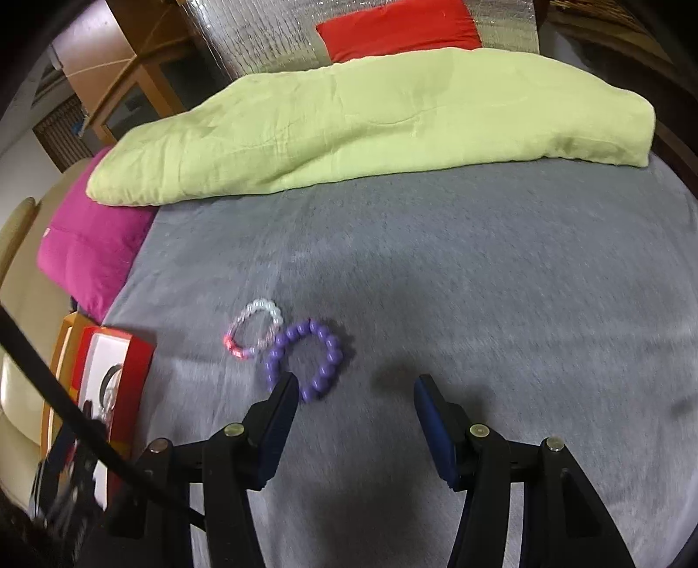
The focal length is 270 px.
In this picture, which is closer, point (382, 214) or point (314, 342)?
point (314, 342)

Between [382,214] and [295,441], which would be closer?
[295,441]

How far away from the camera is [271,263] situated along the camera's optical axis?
0.742ft

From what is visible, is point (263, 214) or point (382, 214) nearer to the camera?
point (382, 214)

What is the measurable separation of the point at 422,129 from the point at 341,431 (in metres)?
0.274

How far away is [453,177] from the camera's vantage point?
8.60 inches

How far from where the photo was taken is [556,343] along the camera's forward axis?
12.3cm

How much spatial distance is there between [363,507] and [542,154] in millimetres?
333

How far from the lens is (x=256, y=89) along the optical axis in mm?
346

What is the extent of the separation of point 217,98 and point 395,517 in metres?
0.689

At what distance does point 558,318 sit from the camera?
0.130 meters

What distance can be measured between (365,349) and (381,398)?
32 mm

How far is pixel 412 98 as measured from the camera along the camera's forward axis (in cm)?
21.4

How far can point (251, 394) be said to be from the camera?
0.557ft

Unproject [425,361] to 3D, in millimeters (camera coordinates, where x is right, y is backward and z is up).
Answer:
(40, -145, -30)

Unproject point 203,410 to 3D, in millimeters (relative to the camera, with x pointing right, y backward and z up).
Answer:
(-117, -175, -80)

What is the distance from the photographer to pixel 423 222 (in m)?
0.198
